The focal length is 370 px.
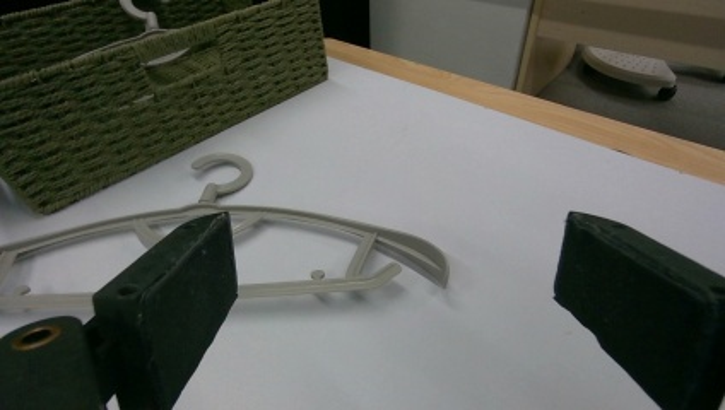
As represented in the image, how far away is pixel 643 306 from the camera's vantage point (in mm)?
72

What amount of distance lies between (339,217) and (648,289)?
27.1 cm

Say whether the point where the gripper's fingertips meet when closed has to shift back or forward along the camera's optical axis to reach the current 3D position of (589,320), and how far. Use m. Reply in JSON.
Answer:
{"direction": "back", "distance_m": 0.026}

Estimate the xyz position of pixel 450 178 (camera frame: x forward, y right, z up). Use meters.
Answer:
(0.358, 0.085, 0.025)

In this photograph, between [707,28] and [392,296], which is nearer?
[392,296]

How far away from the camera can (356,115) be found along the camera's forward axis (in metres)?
0.456

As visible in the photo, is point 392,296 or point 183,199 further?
point 183,199

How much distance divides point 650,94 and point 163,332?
201.3 centimetres

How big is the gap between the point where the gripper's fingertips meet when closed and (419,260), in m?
0.169

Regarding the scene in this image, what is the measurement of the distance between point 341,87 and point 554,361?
41.4 cm

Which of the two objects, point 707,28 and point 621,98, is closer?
point 707,28

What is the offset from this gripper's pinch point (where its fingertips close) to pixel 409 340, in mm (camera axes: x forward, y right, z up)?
(131, 22, -82)

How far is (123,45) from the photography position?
345 millimetres

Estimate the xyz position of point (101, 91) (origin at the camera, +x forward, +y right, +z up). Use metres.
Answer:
(0.347, -0.245, 0.107)

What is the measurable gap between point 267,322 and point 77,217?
24.1 centimetres

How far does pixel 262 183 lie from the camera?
0.374 metres

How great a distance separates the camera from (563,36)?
1.277 meters

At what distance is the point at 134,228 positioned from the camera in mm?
330

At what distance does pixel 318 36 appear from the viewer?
19.29 inches

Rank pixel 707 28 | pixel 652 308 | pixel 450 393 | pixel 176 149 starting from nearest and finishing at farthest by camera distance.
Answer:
1. pixel 652 308
2. pixel 450 393
3. pixel 176 149
4. pixel 707 28

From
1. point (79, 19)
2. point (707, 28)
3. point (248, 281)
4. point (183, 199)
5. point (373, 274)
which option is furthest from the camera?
point (707, 28)

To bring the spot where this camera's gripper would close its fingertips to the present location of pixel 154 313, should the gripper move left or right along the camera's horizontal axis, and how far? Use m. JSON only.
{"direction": "left", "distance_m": 0.044}

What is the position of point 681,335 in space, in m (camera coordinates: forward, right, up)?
(0.065, 0.056, -0.023)

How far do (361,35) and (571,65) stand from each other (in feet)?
3.490

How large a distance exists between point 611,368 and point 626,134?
0.308 m

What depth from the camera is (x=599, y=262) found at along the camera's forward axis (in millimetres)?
82

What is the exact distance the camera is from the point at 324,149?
1.341 ft
